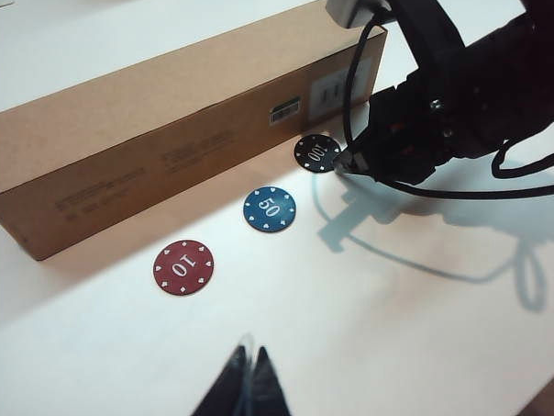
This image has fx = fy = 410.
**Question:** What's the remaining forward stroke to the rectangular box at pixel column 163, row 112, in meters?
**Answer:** Approx. 0.189 m.

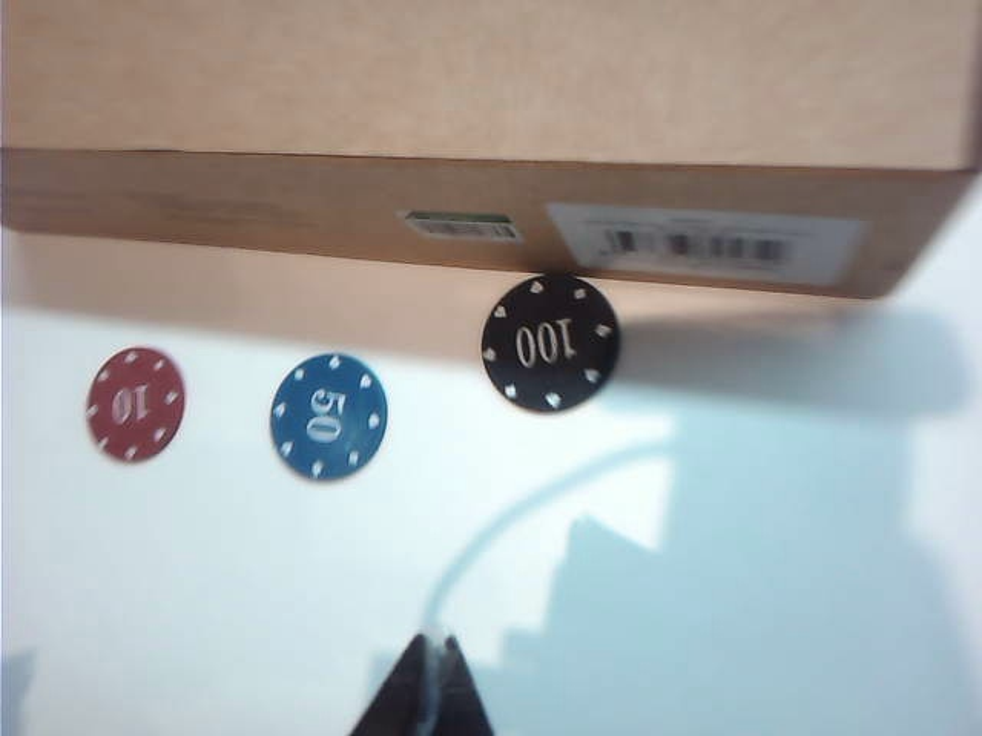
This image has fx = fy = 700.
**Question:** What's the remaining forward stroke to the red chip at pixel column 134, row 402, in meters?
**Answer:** Approx. 0.125 m.

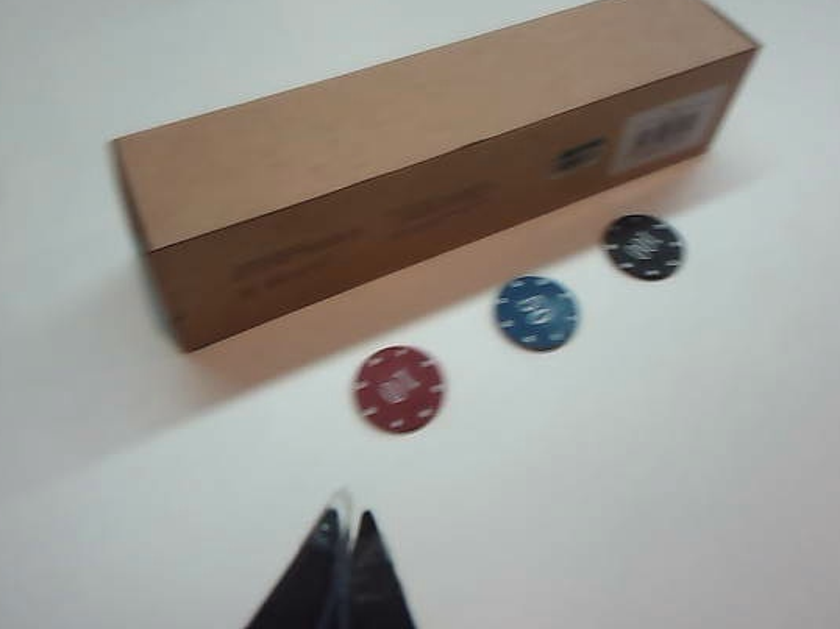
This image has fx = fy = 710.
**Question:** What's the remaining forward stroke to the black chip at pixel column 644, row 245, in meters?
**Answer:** Approx. 0.244 m.

